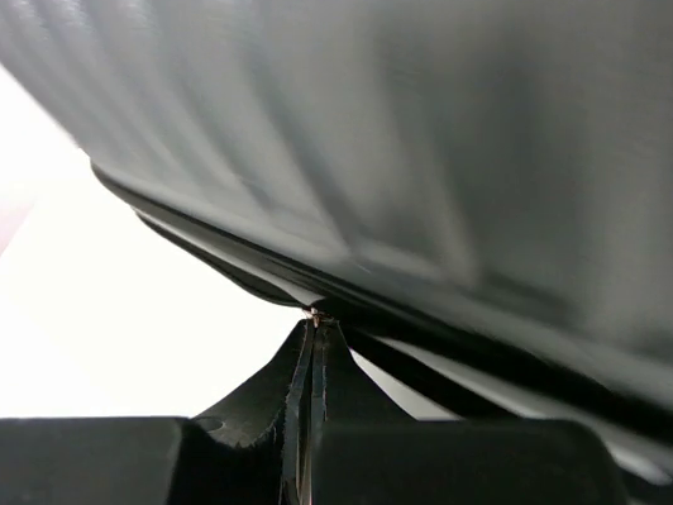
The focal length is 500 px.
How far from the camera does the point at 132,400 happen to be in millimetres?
306

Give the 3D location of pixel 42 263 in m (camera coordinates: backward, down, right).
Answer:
(-0.432, 0.010, -0.257)

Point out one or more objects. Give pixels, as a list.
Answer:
- shell [434, 125]

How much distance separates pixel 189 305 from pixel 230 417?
0.26m

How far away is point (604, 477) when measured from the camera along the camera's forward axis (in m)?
0.03

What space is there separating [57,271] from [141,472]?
0.44 metres

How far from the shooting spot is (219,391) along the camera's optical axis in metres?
0.28

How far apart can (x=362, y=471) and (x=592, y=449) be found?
0.01m

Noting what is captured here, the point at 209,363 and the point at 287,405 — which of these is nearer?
the point at 287,405

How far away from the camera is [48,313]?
1.285ft

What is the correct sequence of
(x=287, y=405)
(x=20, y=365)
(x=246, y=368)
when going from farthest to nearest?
(x=20, y=365) → (x=246, y=368) → (x=287, y=405)

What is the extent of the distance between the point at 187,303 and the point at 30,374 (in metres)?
0.14

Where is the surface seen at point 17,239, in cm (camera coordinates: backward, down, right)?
(-47.7, -1.2, -30.8)

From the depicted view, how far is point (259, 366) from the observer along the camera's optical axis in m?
0.28

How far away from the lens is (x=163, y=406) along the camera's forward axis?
11.54 inches

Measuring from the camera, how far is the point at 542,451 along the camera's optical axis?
3.2 centimetres

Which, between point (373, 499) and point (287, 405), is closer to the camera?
point (373, 499)

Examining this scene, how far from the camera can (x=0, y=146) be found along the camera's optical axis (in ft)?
1.61
